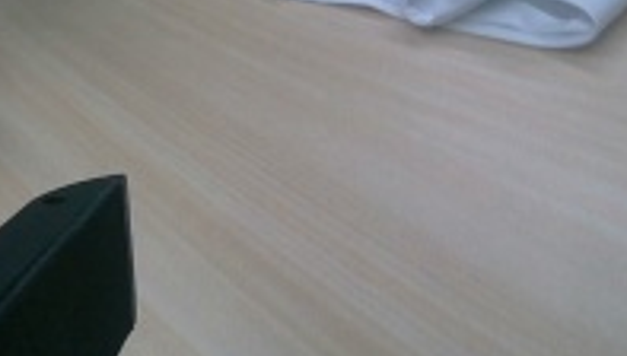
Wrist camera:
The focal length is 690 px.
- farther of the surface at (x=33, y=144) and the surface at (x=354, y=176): the surface at (x=33, y=144)
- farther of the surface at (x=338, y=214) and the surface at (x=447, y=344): the surface at (x=338, y=214)
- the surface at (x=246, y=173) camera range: 8 inches
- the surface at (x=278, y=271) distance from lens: 7 inches
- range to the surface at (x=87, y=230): 3 inches
